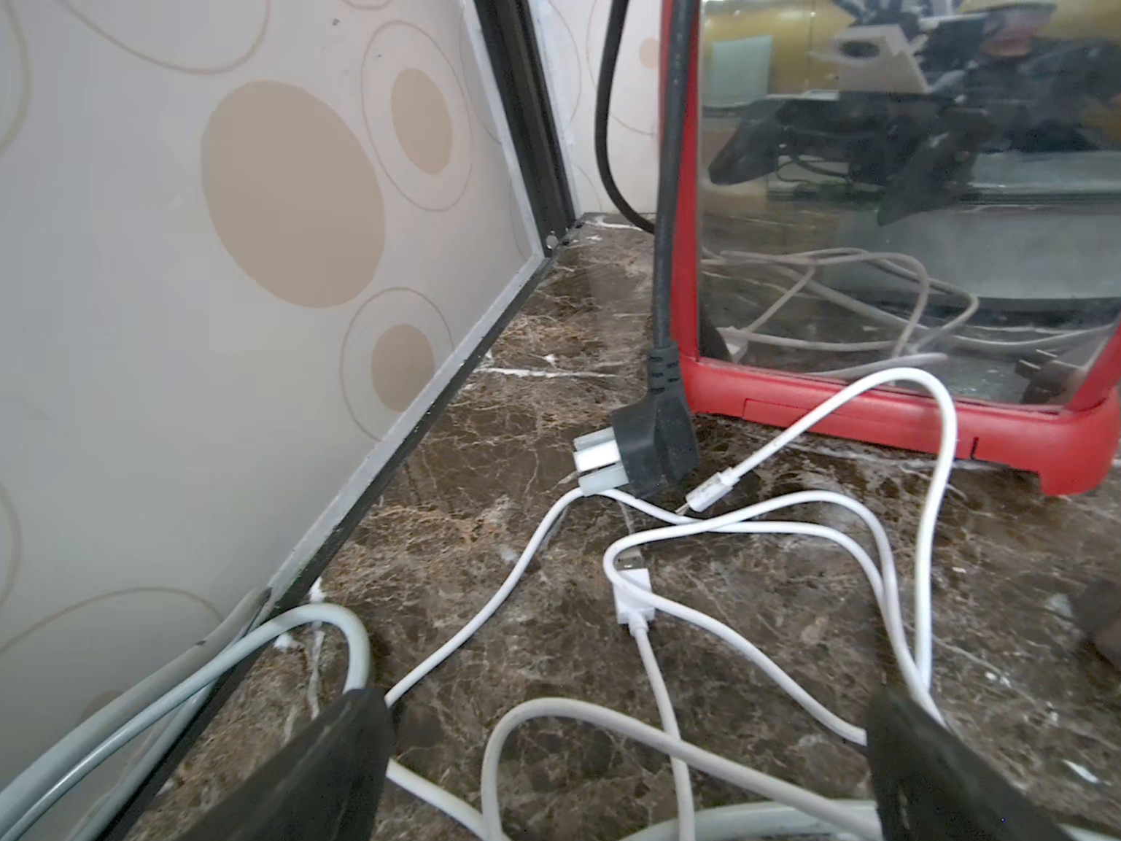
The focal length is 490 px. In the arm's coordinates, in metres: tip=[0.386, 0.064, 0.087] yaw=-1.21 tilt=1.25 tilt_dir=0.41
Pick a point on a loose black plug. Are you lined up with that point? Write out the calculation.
Loose black plug: pixel (658, 446)
Where the gripper would land if it went straight down: (662, 804)
Gap right in the picture ≈ 0.009 m
Gap up in the picture ≈ 0.105 m
Picture right, in the arm's axes = (cos(yaw), sin(yaw)) = (cos(-1.21), sin(-1.21)) = (0.353, -0.936)
Picture up, in the arm's axes = (-sin(yaw), cos(yaw)) = (0.936, 0.353)
Move = gap right × picture right + gap up × picture up = 0.009 × (0.353, -0.936) + 0.105 × (0.936, 0.353) = (0.101, 0.029) m
New position = tip + move = (0.386, 0.064) + (0.101, 0.029) = (0.487, 0.093) m
Length of the move = √(0.101² + 0.029²) = 0.105 m
Lined up (within 0.02 m)? 0.105 ≥ 0.02, so no
